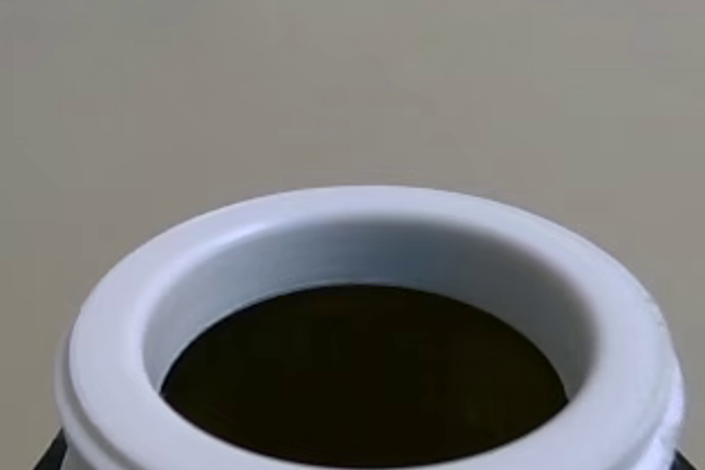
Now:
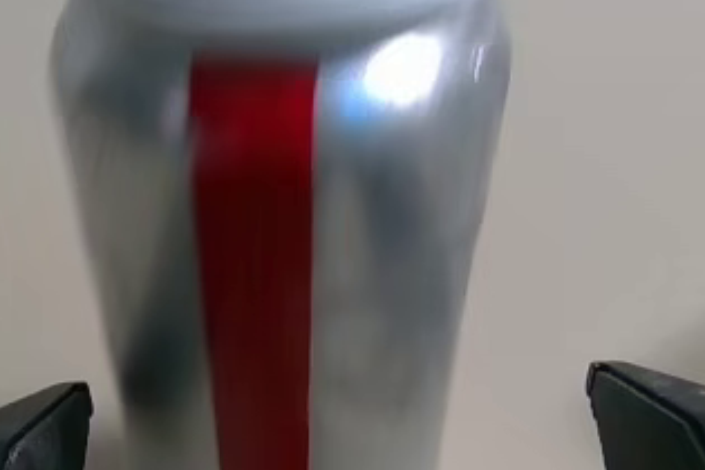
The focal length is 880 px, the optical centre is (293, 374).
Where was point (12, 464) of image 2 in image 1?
on the gripper
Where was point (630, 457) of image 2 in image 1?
on the gripper
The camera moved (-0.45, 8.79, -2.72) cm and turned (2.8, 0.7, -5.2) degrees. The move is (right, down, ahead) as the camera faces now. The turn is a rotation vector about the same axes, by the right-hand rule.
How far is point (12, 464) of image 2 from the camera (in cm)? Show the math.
Match in image 1: it moves with the camera, so can't triangulate
Depth by eye ≈ 9.7 cm
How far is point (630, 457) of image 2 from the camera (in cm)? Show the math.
Match in image 1: it moves with the camera, so can't triangulate
Depth by eye ≈ 11.0 cm
